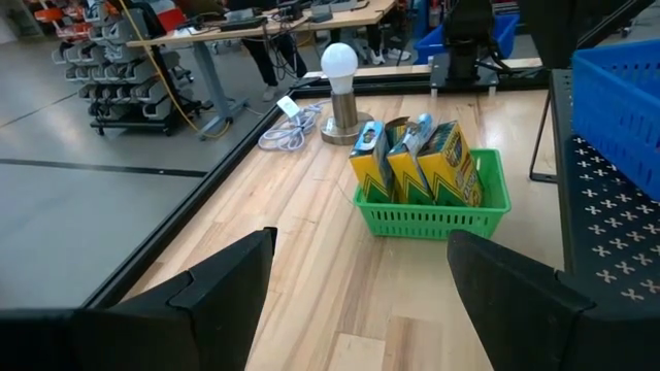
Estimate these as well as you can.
(1) Would a move to the left bring the gripper in line with the yellow-green crayon box @ [448, 165]?
Options: Yes | No
Solution: No
(2) In the direction the gripper is pointing, how far off is the yellow-green crayon box @ [448, 165]?
Options: 80.5 cm | 42.5 cm | 22.5 cm
Solution: 22.5 cm
(3) What lateral offset separates the yellow crayon box @ [414, 189] from the gripper's fingertips?
Options: 7.5 cm left | 7.5 cm right
Solution: 7.5 cm right
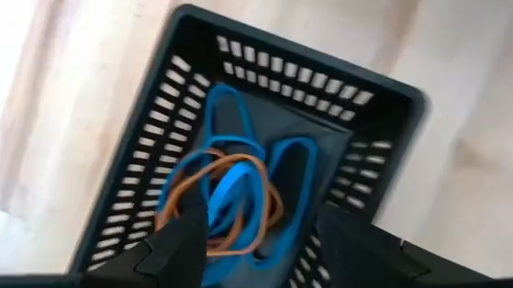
(4) Would a move to the left bring the gripper in line with the black slotted bin @ [214, 50]?
Options: No | Yes
Solution: Yes
(5) In the direction the gripper is pointing, how far off is the black slotted bin @ [214, 50]?
Options: 5.8 cm | 9.1 cm
Solution: 5.8 cm
